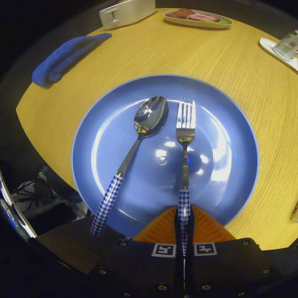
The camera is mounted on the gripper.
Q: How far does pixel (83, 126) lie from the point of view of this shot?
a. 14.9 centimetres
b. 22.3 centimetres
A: a
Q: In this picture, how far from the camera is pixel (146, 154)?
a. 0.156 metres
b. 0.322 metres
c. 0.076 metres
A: a
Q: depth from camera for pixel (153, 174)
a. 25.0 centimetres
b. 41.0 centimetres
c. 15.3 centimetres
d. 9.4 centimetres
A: c
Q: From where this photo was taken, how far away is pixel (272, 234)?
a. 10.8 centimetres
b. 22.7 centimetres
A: a
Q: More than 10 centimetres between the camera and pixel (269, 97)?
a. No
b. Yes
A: b
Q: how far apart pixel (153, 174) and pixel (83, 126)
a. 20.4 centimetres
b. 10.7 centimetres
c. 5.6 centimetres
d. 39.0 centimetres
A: b
